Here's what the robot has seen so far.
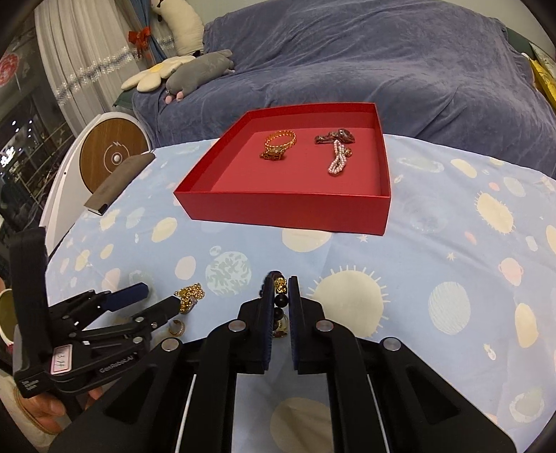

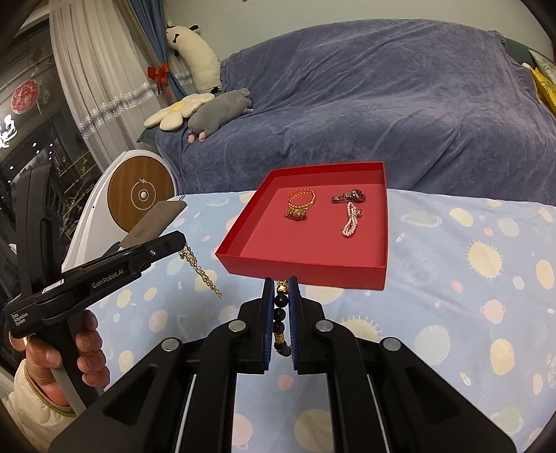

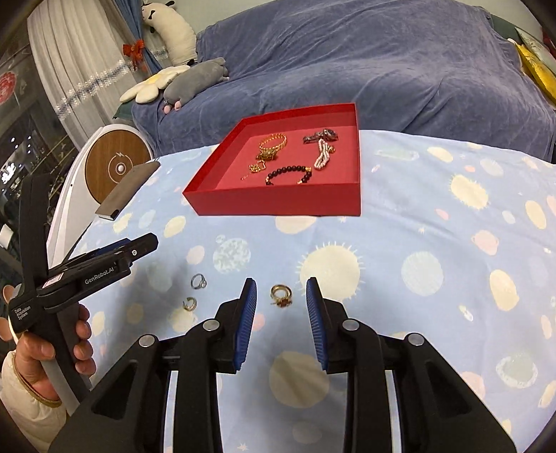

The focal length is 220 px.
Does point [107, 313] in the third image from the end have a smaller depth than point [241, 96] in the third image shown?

yes

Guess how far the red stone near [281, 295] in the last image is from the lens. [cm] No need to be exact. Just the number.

21

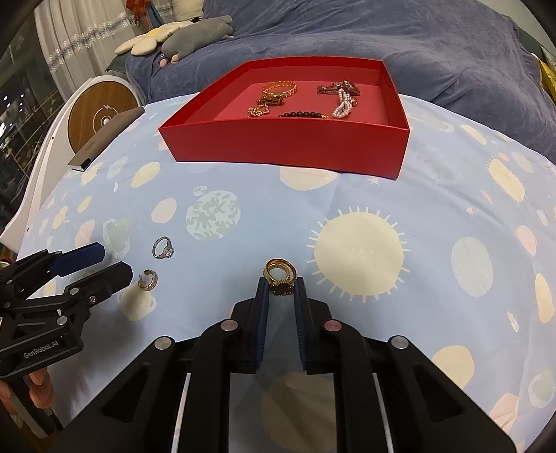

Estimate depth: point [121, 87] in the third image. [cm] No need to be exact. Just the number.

106

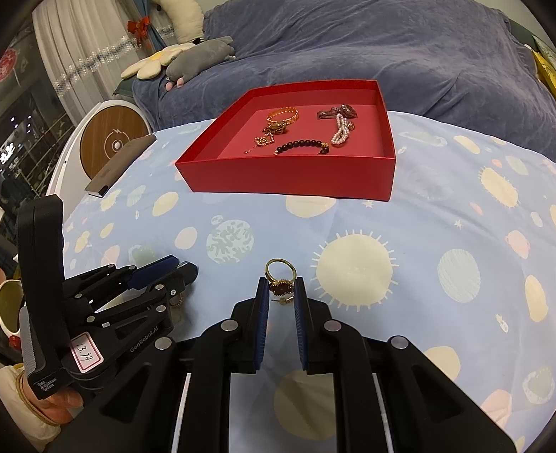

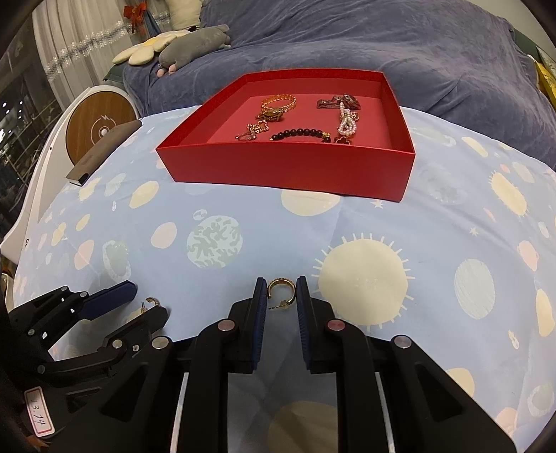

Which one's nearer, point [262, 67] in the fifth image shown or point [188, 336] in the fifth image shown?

point [188, 336] in the fifth image shown

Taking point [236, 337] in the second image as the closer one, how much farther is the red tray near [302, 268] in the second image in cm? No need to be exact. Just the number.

19

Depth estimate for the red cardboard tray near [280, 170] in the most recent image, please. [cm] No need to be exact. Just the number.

18

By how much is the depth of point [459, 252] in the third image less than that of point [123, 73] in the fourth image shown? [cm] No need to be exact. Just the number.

61

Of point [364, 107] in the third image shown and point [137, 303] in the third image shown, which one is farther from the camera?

point [364, 107] in the third image shown

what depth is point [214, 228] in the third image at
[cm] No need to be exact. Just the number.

30

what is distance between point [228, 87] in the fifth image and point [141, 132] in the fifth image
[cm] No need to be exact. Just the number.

60

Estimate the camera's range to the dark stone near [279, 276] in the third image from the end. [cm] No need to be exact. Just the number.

14

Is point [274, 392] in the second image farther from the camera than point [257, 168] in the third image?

no

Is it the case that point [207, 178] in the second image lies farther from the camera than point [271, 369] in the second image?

yes

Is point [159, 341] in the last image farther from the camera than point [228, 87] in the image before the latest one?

no

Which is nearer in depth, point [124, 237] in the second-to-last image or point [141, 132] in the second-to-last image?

point [124, 237] in the second-to-last image

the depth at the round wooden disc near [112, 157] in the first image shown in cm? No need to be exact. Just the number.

86

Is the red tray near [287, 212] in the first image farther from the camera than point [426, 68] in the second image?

no

